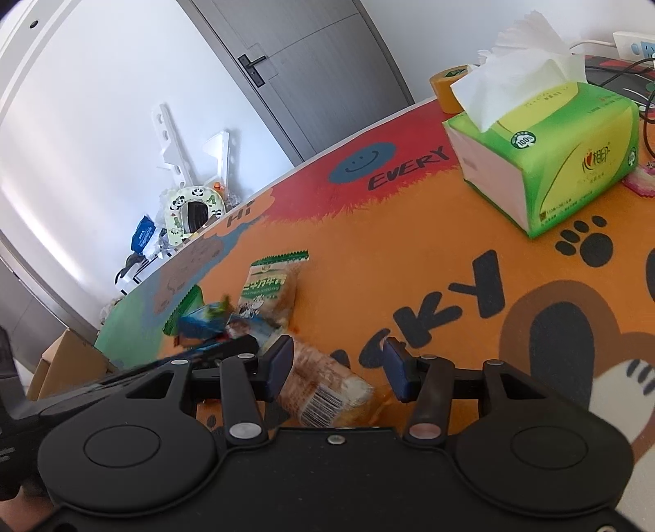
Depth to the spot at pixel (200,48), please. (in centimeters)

131.0 cm

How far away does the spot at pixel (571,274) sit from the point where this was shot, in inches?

5.4 in

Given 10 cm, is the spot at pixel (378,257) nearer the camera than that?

nope

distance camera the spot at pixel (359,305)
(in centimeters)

20.9 cm

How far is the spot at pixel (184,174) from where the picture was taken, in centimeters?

166.2 cm

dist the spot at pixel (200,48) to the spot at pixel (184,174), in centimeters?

79.7 cm

